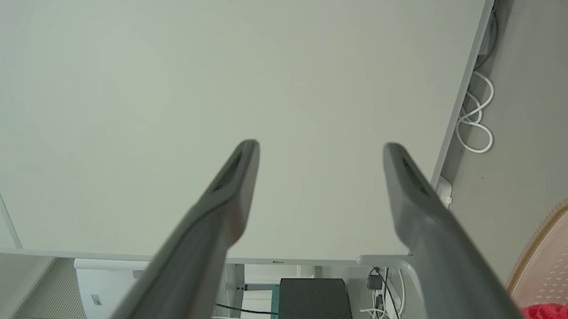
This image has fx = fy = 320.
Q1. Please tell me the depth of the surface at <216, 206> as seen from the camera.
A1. Roughly 8.5 cm

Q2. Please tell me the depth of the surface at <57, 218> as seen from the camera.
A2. Roughly 94.5 cm

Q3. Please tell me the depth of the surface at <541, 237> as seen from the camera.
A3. Roughly 37.8 cm

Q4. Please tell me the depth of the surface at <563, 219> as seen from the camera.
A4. Roughly 35.1 cm

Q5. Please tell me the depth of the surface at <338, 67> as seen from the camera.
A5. Roughly 69.3 cm

